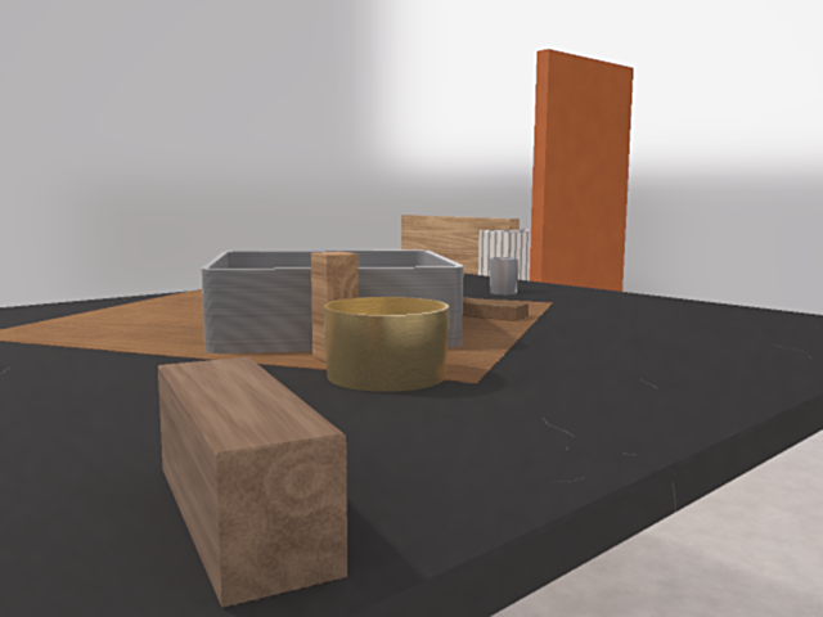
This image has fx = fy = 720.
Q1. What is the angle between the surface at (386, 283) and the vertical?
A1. 0°

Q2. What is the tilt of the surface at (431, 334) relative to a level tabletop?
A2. 89°

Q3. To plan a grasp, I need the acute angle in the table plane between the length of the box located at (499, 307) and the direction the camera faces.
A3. 60°

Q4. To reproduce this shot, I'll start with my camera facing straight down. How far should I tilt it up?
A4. 81°

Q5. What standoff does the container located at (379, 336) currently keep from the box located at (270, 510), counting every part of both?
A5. 140 millimeters

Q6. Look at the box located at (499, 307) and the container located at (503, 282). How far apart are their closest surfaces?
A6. 162 millimeters

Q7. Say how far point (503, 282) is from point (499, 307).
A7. 215 millimeters

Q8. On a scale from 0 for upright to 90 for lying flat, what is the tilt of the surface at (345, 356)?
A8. 2°

